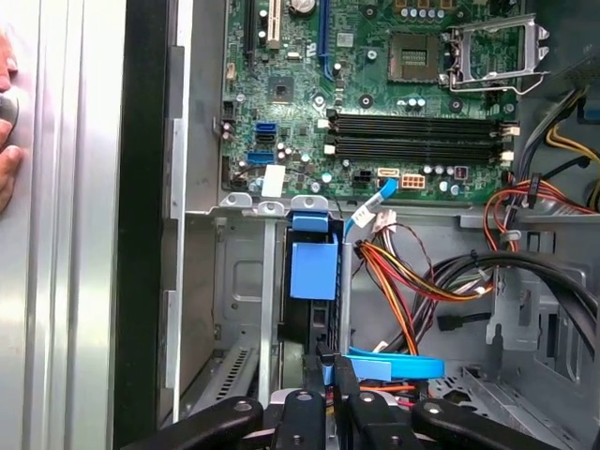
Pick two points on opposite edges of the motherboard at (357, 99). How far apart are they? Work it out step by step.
Physical span: about 24.7 cm
Opposite edges: (223, 99), (516, 101)
Apparent span = sqrt((516 - 223)^2 + (101 - 99)^2) = 293 px
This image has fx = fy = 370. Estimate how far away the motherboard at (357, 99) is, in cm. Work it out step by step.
Distance = focal length * physical span / apparent span = 370 * 24.7 / 293 = 31.2 cm
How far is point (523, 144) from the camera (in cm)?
31.5
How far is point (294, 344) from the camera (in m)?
0.181
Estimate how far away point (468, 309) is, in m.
0.327
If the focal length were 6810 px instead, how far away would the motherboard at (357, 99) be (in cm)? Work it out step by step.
Distance = focal length * physical span / apparent span = 6810 * 24.7 / 293 = 574.1 cm
